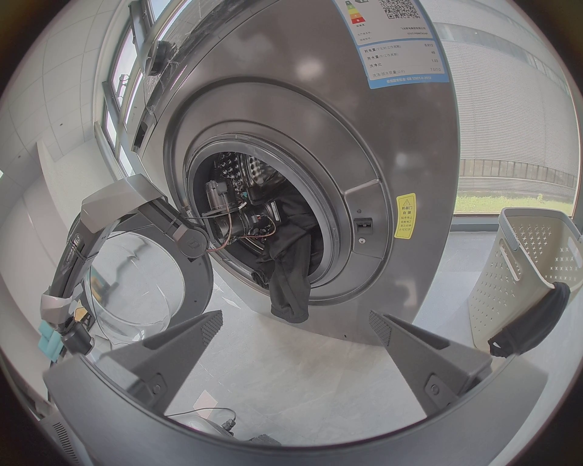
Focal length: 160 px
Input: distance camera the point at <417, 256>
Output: 158 mm.
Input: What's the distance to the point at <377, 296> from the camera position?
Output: 237 mm.
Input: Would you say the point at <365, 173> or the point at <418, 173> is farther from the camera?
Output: The point at <365, 173>.
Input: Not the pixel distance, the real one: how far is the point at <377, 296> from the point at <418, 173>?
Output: 207 mm.
